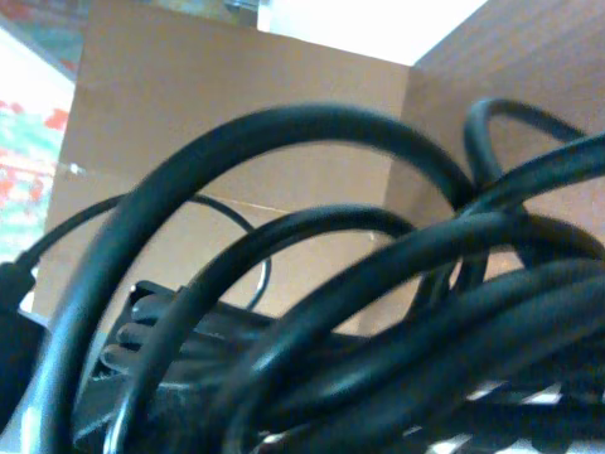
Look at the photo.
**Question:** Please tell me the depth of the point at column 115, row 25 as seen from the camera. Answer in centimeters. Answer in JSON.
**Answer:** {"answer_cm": 90.4}

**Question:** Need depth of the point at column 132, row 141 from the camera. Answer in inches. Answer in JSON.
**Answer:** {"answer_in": 36.0}

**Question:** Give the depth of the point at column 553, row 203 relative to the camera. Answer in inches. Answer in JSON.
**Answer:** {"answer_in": 17.8}

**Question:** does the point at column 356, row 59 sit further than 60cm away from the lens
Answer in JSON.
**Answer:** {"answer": true}

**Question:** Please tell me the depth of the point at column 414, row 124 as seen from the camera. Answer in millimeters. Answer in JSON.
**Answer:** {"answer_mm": 901}

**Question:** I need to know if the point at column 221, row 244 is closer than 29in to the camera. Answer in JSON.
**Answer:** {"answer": false}

